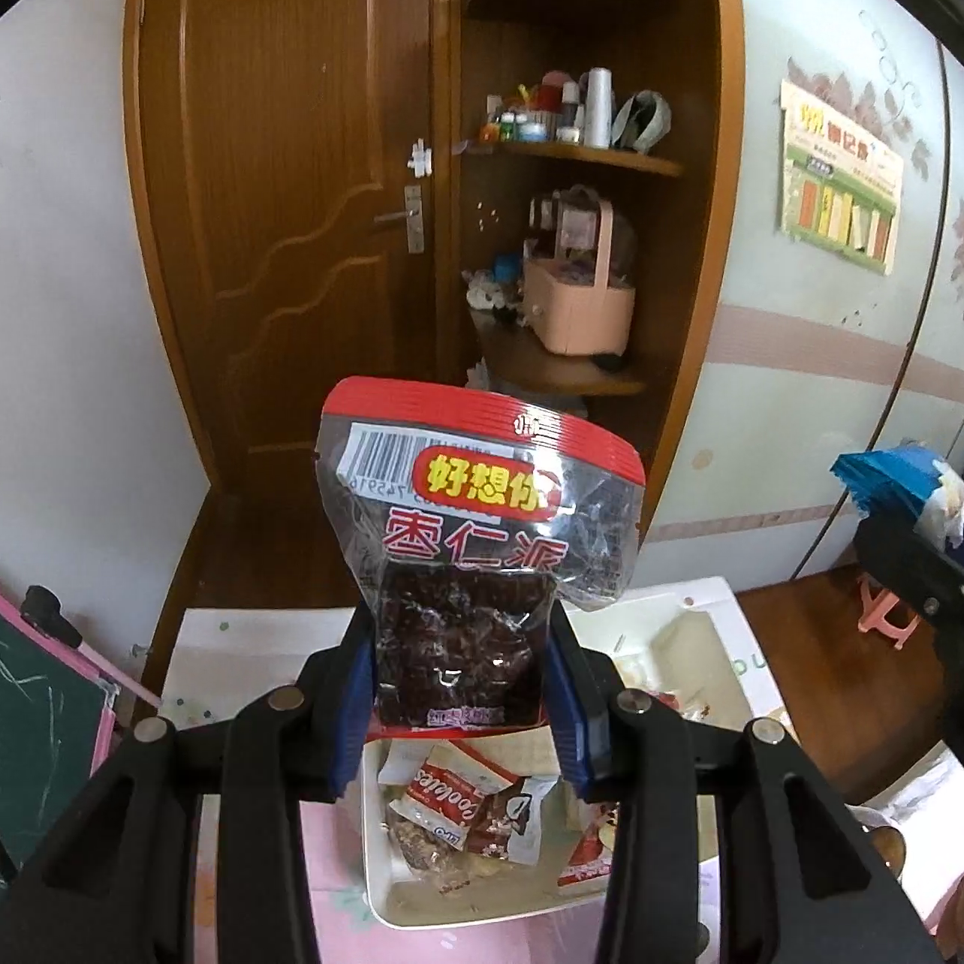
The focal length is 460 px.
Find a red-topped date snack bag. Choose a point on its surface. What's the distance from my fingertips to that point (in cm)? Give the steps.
Where the fingertips would meet: at (451, 617), depth ~ 13.1 cm
Red-topped date snack bag: at (478, 559), depth ~ 9.8 cm
Forward = object depth - fingertip depth = 9.8 - 13.1 = -3.3 cm
Right of the fingertips ~ 0.6 cm
Down from the fingertips ~ -2.1 cm
Total distance = sqrt(forward**2 + right**2 + down**2) = sqrt((-3.3)**2 + 0.6**2 + (-2.1)**2) = 4.0 cm
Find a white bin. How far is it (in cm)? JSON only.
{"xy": [381, 875], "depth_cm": 24.5}
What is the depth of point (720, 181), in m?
0.48
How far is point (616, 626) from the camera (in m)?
0.41
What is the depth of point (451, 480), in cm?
9.9
